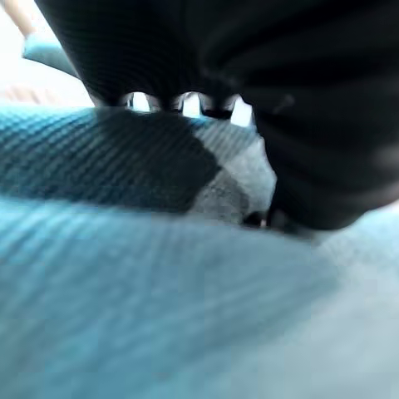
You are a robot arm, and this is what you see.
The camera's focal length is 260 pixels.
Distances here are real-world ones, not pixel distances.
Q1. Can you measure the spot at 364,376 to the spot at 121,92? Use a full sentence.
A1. The estimated distance from the spot at 121,92 to the spot at 364,376 is 0.108 metres.

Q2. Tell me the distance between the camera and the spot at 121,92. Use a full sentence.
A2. In camera coordinates, the spot at 121,92 has a depth of 0.097 metres.

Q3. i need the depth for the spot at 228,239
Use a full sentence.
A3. The distance between the lens and the spot at 228,239 is 0.071 metres.

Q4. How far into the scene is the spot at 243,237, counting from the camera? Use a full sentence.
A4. From the viewpoint of this photo, the spot at 243,237 is 0.073 metres away.

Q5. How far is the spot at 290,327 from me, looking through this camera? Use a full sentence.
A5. From the lens, the spot at 290,327 is about 0.056 metres away.

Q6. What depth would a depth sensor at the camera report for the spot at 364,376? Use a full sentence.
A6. From the viewpoint of this photo, the spot at 364,376 is 0.052 metres away.

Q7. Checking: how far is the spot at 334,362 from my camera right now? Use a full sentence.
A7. The image puts the spot at 334,362 at a depth of 0.053 metres.

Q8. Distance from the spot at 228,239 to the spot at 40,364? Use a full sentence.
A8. The actual distance between the spot at 40,364 and the spot at 228,239 is close to 0.048 metres.

